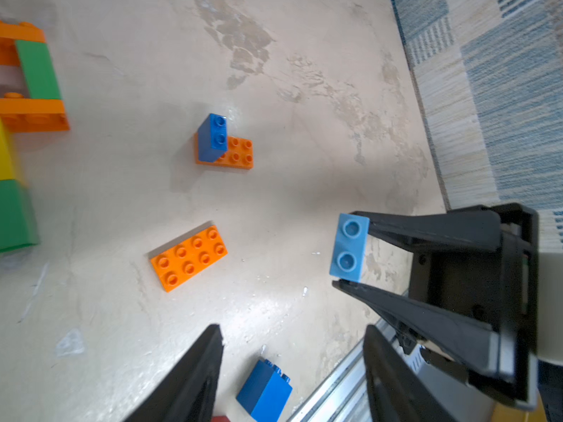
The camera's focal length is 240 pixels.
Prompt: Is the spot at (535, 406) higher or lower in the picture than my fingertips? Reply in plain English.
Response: The spot at (535, 406) is lower in the picture.

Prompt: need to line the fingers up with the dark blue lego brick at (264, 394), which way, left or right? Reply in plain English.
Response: For the dark blue lego brick at (264, 394), it's left.

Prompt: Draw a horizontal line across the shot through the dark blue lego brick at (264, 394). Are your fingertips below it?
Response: No.

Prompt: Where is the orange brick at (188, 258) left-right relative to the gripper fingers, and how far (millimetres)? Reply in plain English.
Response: I'd say 100 mm left.

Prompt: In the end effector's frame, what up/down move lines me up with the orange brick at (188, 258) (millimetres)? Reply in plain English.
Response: The TCP, moving up or down in the gripper frame to center on the orange brick at (188, 258), needs to go 58 mm down.

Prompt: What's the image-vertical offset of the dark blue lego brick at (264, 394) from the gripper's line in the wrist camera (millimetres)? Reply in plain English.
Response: Looks like 162 mm down.

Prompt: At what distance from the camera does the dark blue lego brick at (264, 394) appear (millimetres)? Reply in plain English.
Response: The camera is 222 mm from the dark blue lego brick at (264, 394).

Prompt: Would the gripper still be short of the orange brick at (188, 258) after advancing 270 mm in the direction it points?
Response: No

